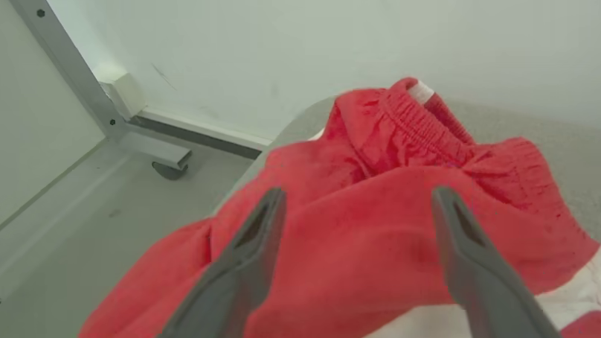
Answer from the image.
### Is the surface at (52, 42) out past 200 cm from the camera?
nope

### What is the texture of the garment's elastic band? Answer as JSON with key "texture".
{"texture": "gathered"}

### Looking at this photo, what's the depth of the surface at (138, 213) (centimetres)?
79.0 cm

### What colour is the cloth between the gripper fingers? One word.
Red

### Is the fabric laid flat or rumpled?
The fabric is rumpled and bunched up.

